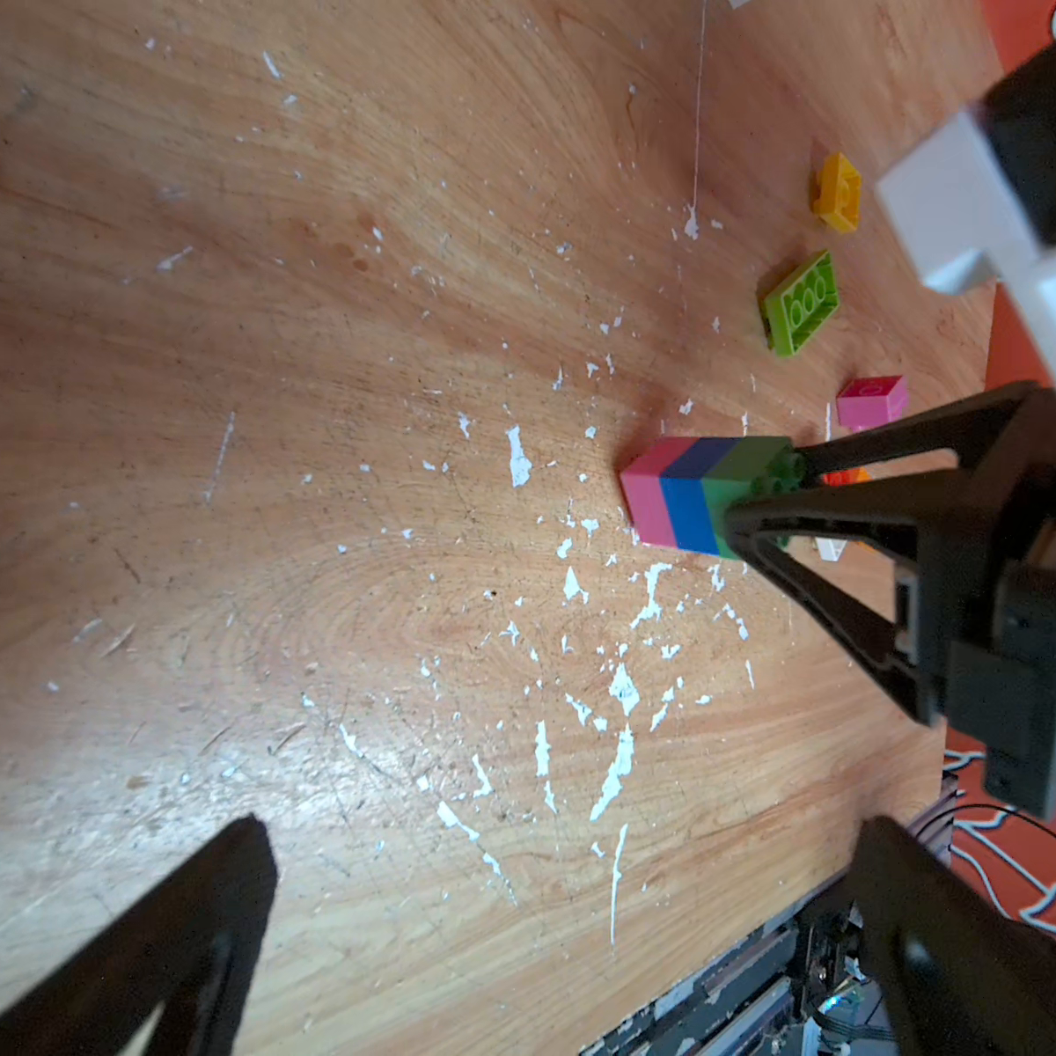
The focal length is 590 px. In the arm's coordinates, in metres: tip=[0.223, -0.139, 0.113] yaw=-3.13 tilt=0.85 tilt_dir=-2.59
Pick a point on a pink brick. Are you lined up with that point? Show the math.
Pink brick: pixel (641, 478)
Spot straight below the gripper: (316, 685)
Error right in the image ≈ 0.120 m
Error up in the image ≈ 0.053 m
Image right, in the arm's axes = (cos(yaw), sin(yaw)) = (cos(-3.13), sin(-3.13)) = (-1.000, -0.012)
Image up, in the arm's axes = (-sin(yaw), cos(yaw)) = (0.012, -1.000)
Move = error right * image right + error up * image up = 0.120 * (-1.000, -0.012) + 0.053 * (0.012, -1.000) = (-0.119, -0.054) m
Target = tip + move = (0.223, -0.139) + (-0.119, -0.054) = (0.104, -0.193) m
Distance to move = sqrt((-0.119)^2 + (-0.054)^2) = 0.131 m
Lined up (within 0.02 m)? 0.131 >= 0.02, so no
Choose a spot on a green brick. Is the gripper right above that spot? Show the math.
Green brick: pixel (799, 305)
Spot straight below the gripper: (316, 685)
Error right in the image ≈ 0.253 m
Error up in the image ≈ 0.136 m
Image right, in the arm's axes = (cos(yaw), sin(yaw)) = (cos(-3.13), sin(-3.13)) = (-1.000, -0.012)
Image up, in the arm's axes = (-sin(yaw), cos(yaw)) = (0.012, -1.000)
Move = error right * image right + error up * image up = 0.253 * (-1.000, -0.012) + 0.136 * (0.012, -1.000) = (-0.251, -0.139) m
Target = tip + move = (0.223, -0.139) + (-0.251, -0.139) = (-0.028, -0.278) m
Distance to move = sqrt((-0.251)^2 + (-0.139)^2) = 0.287 m
Lined up (within 0.02 m)? 0.287 >= 0.02, so no
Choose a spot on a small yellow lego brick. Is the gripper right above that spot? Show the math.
Small yellow lego brick: pixel (840, 181)
Spot straight below the gripper: (316, 685)
Error right in the image ≈ 0.297 m
Error up in the image ≈ 0.209 m
Image right, in the arm's axes = (cos(yaw), sin(yaw)) = (cos(-3.13), sin(-3.13)) = (-1.000, -0.012)
Image up, in the arm's axes = (-sin(yaw), cos(yaw)) = (0.012, -1.000)
Move = error right * image right + error up * image up = 0.297 * (-1.000, -0.012) + 0.209 * (0.012, -1.000) = (-0.294, -0.213) m
Target = tip + move = (0.223, -0.139) + (-0.294, -0.213) = (-0.071, -0.352) m
Distance to move = sqrt((-0.294)^2 + (-0.213)^2) = 0.363 m
Lined up (within 0.02 m)? 0.363 >= 0.02, so no
